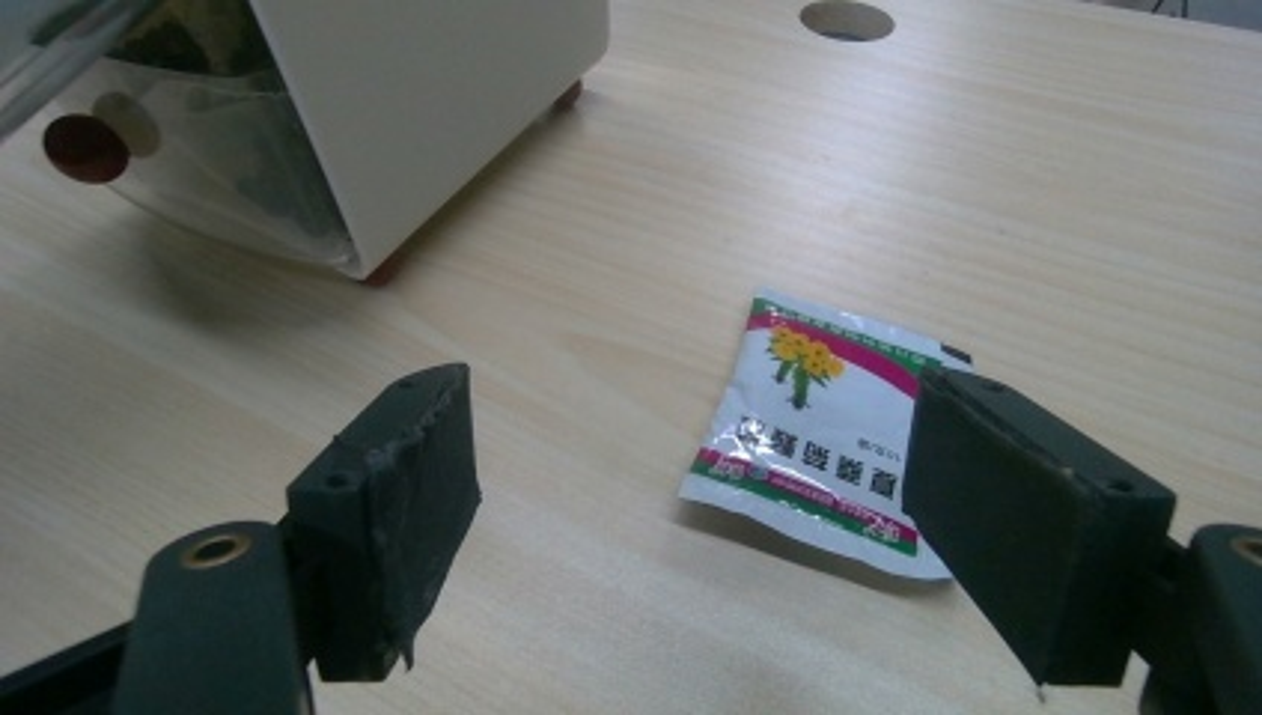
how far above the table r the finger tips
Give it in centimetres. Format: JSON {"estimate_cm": 6.4}
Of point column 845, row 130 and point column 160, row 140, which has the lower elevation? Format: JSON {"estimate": "point column 845, row 130"}
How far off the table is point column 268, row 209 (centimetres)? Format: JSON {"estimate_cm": 4.2}
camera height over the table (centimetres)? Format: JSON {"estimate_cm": 15.6}
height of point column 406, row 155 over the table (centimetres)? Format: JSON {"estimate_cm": 4.3}
